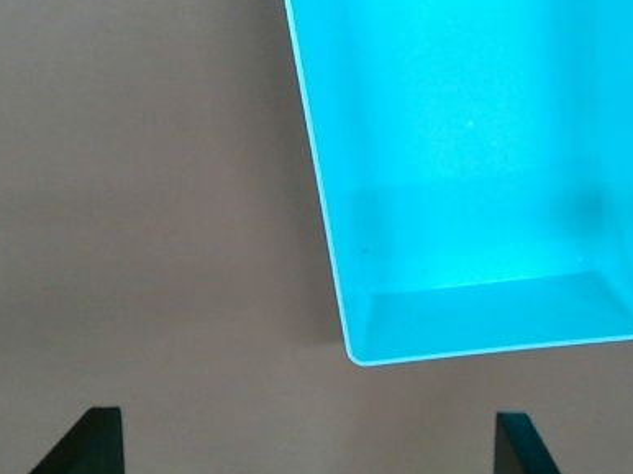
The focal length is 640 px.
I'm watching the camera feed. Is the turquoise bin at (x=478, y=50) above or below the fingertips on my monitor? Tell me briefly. In the picture, the turquoise bin at (x=478, y=50) is above the fingertips.
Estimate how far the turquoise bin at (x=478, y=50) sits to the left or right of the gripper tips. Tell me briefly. Best guess: 114 millimetres right.
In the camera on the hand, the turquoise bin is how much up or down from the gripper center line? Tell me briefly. You need 134 millimetres up.
